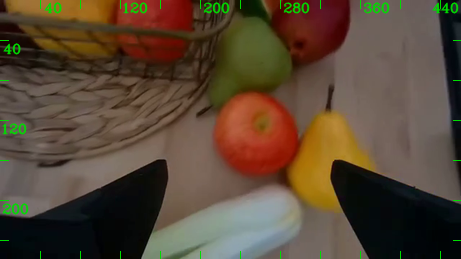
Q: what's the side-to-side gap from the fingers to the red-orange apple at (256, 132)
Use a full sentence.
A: Lining my fingers up with the red-orange apple at (256, 132) takes a sideways move of 0.9 cm to the right.
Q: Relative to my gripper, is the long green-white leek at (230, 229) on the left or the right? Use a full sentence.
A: Relative to my fingers, the long green-white leek at (230, 229) is on my left.
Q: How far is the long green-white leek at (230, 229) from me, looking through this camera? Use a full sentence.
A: The long green-white leek at (230, 229) sits 18.4 cm from the camera.
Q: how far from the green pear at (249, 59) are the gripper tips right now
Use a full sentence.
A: From the fingertips, the distance to the green pear at (249, 59) comes to 12.7 cm.
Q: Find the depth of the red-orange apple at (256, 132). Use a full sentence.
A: The estimated depth of the red-orange apple at (256, 132) from the camera is 18.8 cm.
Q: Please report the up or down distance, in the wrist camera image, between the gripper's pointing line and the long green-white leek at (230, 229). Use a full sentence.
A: The gripper's vertical error to the long green-white leek at (230, 229), expressed in its own frame, is 8.1 cm down.
